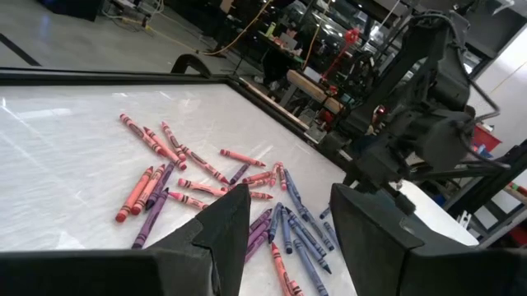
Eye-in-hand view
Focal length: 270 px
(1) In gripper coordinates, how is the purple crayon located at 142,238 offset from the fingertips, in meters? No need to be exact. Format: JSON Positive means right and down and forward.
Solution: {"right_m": -0.12, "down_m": 0.09, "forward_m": 0.09}
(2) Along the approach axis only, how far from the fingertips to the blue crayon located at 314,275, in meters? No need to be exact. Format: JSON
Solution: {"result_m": 0.15}
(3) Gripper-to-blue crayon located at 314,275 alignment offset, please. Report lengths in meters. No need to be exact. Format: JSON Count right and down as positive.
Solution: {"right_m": 0.05, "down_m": 0.20}
